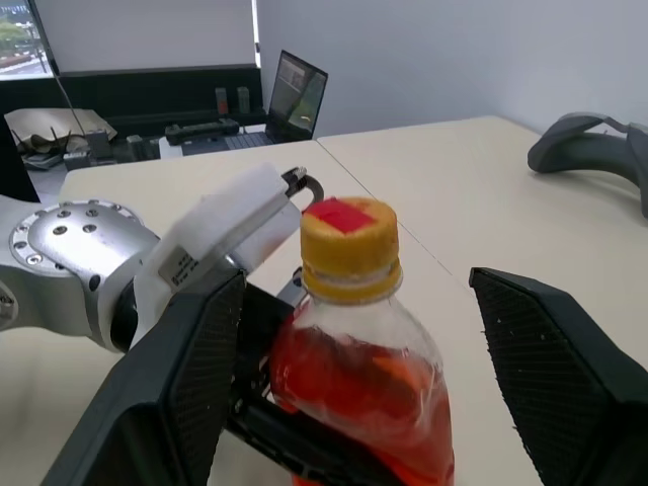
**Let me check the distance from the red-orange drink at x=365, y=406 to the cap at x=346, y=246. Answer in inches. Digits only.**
2.1

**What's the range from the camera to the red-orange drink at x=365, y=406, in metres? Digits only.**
0.120

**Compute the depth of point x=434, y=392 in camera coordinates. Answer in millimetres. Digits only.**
127

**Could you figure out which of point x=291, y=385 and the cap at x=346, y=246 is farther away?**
point x=291, y=385

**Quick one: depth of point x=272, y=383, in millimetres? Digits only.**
136

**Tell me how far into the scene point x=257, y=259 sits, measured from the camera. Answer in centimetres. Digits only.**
12.2

